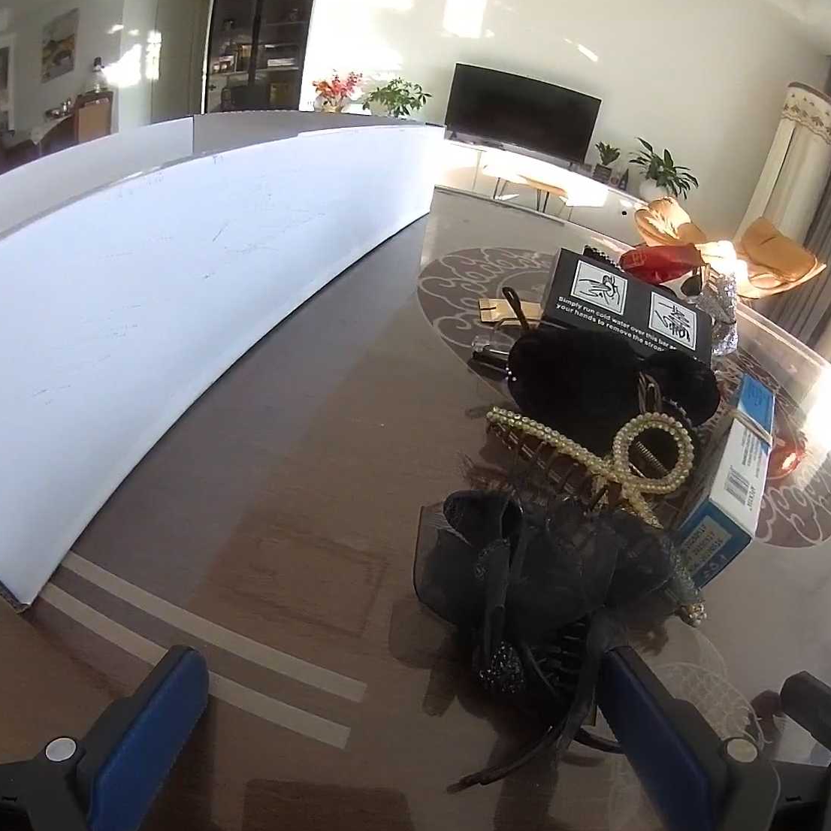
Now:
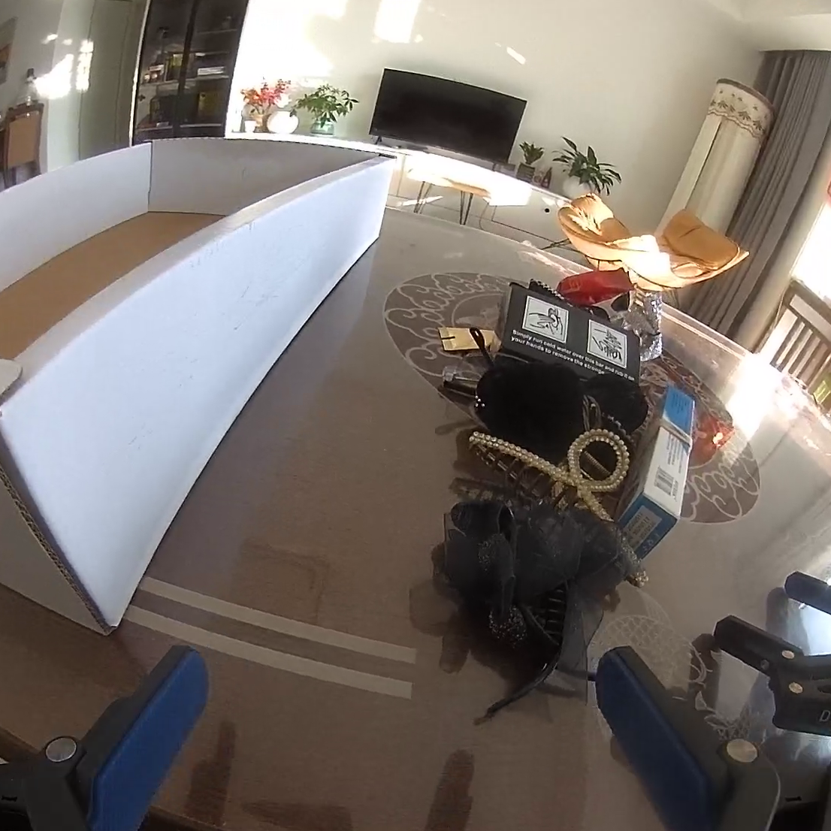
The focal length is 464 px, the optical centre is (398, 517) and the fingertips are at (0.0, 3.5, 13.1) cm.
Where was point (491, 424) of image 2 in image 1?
[521, 401]
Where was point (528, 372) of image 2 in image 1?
[570, 339]
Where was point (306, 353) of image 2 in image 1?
[317, 319]
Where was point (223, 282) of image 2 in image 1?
[176, 219]
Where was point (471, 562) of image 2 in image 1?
[464, 575]
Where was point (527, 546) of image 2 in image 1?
[541, 559]
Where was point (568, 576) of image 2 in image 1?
[594, 604]
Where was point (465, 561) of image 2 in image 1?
[458, 574]
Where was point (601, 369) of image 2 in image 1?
[664, 347]
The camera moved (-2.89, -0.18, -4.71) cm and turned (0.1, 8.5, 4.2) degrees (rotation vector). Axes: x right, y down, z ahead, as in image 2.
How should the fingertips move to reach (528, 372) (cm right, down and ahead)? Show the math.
In image 1: (570, 339)
Lens distortion: too large to triangulate
Depth ≈ 23.2 cm
Right of the camera ≈ 6.9 cm
Down from the camera ≈ -7.8 cm
From the fingertips = (right, down, depth) − fingertips = (6.9, -7.8, 23.2) − (0.0, 3.5, 13.1) = (6.9, -11.3, 10.1) cm
Between the fingers? no
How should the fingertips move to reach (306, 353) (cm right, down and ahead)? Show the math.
In image 1: (317, 319)
Lens distortion: small
With the camera's turn undone = (317, 319) rotated by (-0.1, -8.5, -4.2) degrees = (229, 321)
Disparity in x = 229 − 306 = -77 px
Pixels from centre = 229 − 398 = -169 px
Depth = (focal length × move right − pixels from centre × move ahead) ÷ disparity = (464 × (-2.89) − (-169) × (-4.71)) ÷ (-77) = (-1340.96 − 795.99) ÷ (-77) = -2136.95 ÷ (-77) = 27.8 cm
Right of the camera ≈ -5.9 cm
Down from the camera ≈ -10.4 cm
From the fingertips = (right, down, depth) − fingertips = (-5.9, -10.4, 27.8) − (0.0, 3.5, 13.1) = (-5.9, -13.9, 14.7) cm
Between the fingers? no
